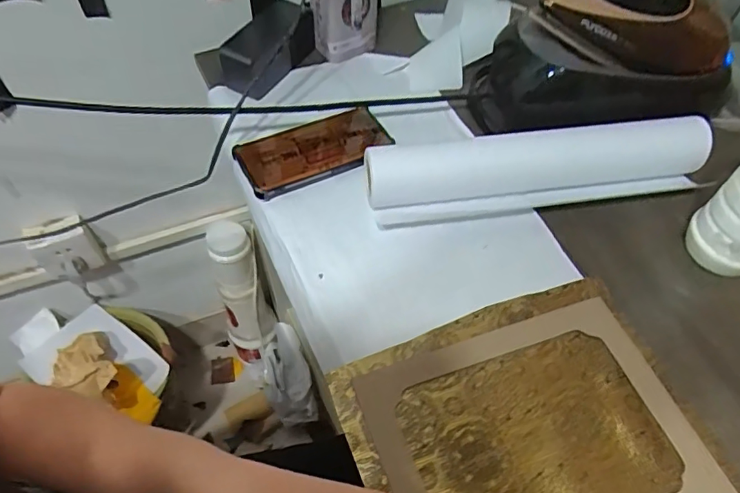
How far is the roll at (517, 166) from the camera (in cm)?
53.0
